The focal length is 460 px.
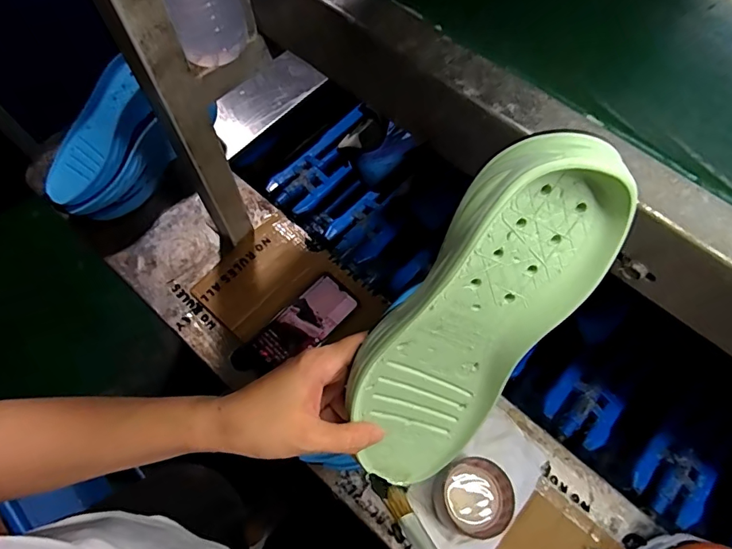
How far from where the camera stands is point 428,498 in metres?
0.556

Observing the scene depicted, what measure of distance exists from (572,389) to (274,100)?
669 mm

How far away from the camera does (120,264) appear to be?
0.676m

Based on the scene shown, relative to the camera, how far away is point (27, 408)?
311 mm

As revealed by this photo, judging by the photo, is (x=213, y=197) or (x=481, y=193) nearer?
(x=481, y=193)

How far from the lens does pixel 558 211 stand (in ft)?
0.807

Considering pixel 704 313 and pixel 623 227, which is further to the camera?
pixel 704 313

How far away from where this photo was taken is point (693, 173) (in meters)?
0.305

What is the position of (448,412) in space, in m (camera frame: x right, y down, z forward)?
(0.058, 0.097, 0.323)

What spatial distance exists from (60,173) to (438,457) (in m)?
0.642

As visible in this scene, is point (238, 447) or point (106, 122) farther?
point (106, 122)

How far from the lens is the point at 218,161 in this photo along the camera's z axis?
0.530 meters

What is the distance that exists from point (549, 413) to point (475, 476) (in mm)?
167

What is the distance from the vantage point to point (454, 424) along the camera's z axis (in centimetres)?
32.7

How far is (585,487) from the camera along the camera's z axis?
1.886 feet

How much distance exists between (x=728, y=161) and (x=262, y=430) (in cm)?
35.6

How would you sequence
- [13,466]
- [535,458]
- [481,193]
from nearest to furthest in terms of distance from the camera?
1. [481,193]
2. [13,466]
3. [535,458]

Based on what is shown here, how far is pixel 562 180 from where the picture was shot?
9.32 inches

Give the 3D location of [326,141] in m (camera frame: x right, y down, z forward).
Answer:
(-0.072, -0.242, 0.836)

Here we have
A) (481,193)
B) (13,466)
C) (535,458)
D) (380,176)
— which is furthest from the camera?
(380,176)

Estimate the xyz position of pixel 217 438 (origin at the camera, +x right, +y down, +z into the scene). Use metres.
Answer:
(-0.094, 0.105, 0.293)

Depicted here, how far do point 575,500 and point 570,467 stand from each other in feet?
0.123

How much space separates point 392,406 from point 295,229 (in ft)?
1.397
